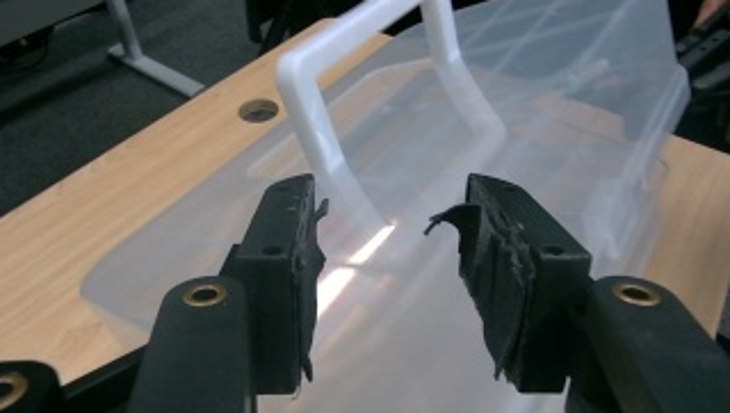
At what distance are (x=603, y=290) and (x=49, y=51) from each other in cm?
233.7

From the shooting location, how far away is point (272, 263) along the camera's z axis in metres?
0.08

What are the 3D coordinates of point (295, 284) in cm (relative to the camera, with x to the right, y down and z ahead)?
(-1.1, 1.3, 8.0)

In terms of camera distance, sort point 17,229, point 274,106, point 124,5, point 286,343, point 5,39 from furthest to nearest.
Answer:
1. point 124,5
2. point 5,39
3. point 274,106
4. point 17,229
5. point 286,343

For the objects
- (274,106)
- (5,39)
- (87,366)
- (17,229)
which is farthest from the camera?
(5,39)

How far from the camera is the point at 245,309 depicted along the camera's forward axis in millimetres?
71

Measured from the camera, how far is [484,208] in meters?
0.10

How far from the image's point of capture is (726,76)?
1.015ft

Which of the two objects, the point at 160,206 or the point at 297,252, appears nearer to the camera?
the point at 297,252

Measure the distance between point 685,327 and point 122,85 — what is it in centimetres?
200.9

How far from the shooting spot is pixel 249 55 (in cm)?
195.3

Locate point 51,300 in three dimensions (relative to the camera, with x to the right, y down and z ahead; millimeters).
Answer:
(-270, 81, 415)

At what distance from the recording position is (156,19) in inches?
83.96

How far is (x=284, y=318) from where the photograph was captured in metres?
0.08

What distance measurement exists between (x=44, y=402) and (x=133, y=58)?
2.03 metres

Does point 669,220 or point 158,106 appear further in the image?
point 158,106

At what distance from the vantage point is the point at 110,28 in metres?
2.06

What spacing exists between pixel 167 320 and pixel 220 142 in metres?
0.52

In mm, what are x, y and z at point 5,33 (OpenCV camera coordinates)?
(-1096, -529, 1492)

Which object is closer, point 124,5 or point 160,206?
point 160,206

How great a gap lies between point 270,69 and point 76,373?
1.460 ft

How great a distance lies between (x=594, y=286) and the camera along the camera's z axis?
7.4cm

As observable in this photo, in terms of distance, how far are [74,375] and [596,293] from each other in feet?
1.35
